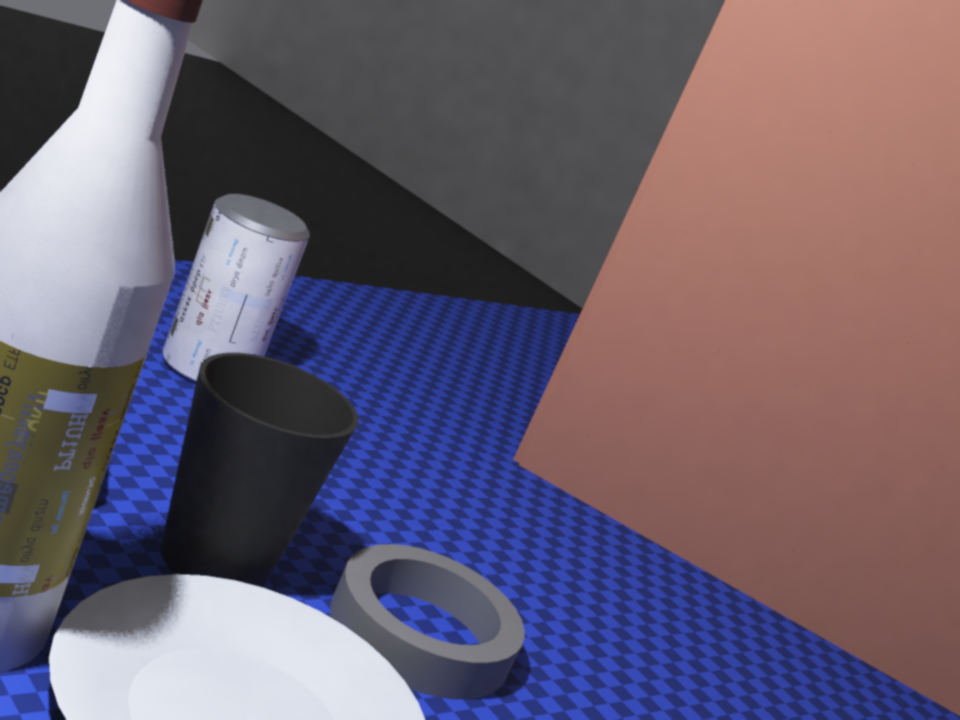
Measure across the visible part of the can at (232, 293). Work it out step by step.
Real size ≈ 6.4 cm
Endpoints: (188, 277), (280, 310)
Size in pixels = √((280 − 188)² + (310 − 277)²) = 98 px
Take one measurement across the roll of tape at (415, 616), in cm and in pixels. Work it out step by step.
Real size ≈ 10.0 cm
Endpoints: (341, 579), (512, 664)
Size in pixels = √((512 − 341)² + (664 − 579)²) = 191 px
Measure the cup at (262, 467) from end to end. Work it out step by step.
Real size ≈ 11.8 cm
Endpoints: (238, 581), (285, 363)
Size in pixels = √((285 − 238)² + (581 − 363)²) = 223 px
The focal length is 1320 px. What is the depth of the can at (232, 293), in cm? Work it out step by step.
Depth = focal length × real size ÷ size in pixels = 1320 × 6.4 ÷ 98 = 86.2 cm
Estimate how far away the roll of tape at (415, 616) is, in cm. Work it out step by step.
Depth = focal length × real size ÷ size in pixels = 1320 × 10.0 ÷ 191 = 69.1 cm
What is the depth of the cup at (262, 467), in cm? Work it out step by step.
Depth = focal length × real size ÷ size in pixels = 1320 × 11.8 ÷ 223 = 69.8 cm
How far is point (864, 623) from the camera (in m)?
0.917
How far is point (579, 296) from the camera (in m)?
4.521
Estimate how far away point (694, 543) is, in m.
0.953
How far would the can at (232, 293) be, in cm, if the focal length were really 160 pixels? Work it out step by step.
Depth = focal length × real size ÷ size in pixels = 160 × 6.4 ÷ 98 = 10.4 cm
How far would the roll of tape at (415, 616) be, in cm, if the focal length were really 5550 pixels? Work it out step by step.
Depth = focal length × real size ÷ size in pixels = 5550 × 10.0 ÷ 191 = 290.6 cm
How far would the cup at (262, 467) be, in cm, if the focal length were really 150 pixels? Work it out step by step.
Depth = focal length × real size ÷ size in pixels = 150 × 11.8 ÷ 223 = 7.9 cm
